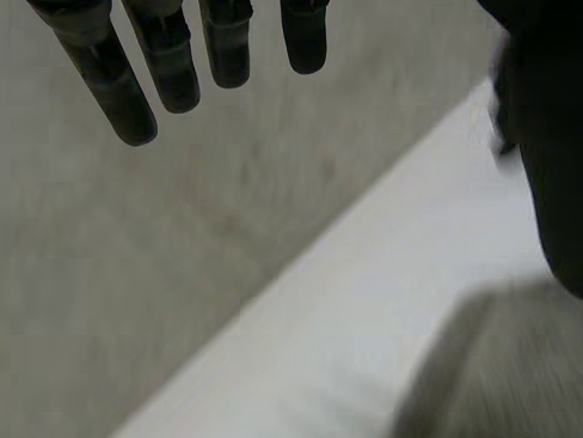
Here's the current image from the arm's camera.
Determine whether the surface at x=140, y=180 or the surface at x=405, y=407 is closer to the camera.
surface at x=405, y=407

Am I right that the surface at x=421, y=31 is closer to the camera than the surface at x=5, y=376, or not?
no

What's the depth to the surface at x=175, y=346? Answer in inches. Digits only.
25.3

